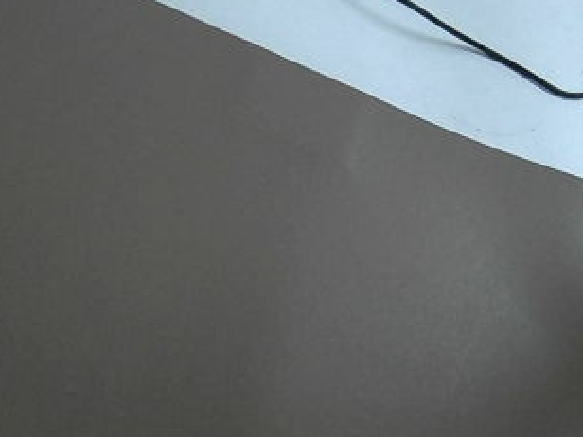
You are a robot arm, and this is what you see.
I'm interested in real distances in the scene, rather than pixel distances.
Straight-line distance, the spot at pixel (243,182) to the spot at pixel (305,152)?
about 1.0 inches
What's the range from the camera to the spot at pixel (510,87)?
about 19.2 inches
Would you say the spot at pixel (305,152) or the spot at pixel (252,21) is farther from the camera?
the spot at pixel (252,21)
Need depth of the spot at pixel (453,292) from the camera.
about 11.0 inches
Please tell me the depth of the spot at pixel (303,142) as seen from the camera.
about 11.5 inches
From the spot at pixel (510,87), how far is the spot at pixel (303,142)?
about 9.1 inches
